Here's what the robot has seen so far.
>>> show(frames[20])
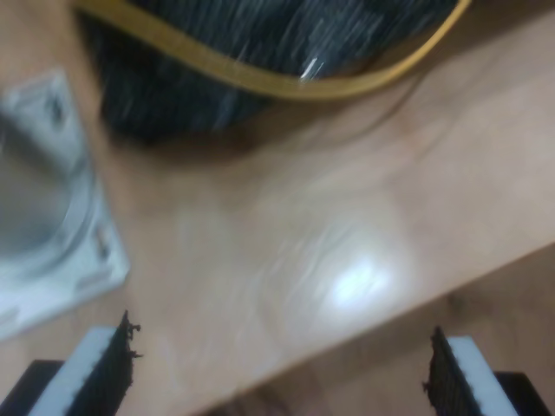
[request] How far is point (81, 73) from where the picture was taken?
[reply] ~41 cm
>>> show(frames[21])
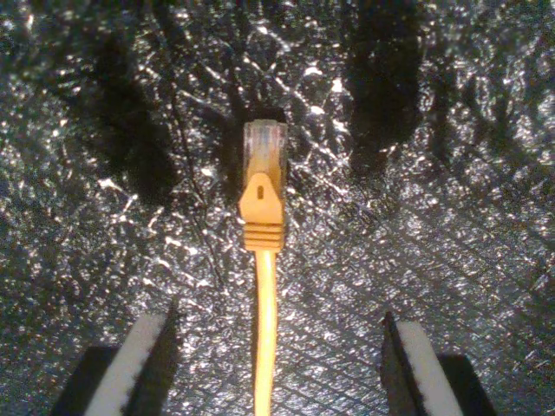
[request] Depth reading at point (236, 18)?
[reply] ~13 cm
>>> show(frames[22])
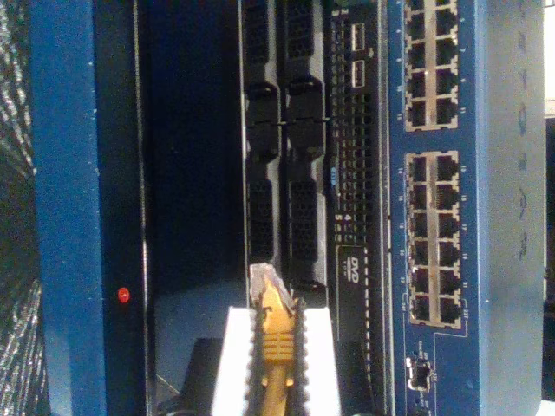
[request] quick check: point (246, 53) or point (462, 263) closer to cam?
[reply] point (462, 263)
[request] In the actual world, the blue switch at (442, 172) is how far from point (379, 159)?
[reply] ~3 cm
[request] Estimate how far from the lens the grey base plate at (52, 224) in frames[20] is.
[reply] ~40 cm
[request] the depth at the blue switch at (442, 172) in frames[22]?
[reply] ~26 cm
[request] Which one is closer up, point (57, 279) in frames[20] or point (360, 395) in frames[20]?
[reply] point (57, 279) in frames[20]
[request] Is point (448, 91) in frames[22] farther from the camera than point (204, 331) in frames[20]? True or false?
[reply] false
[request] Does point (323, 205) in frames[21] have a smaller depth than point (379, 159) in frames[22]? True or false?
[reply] true
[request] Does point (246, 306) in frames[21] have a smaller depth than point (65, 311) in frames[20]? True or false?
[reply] true
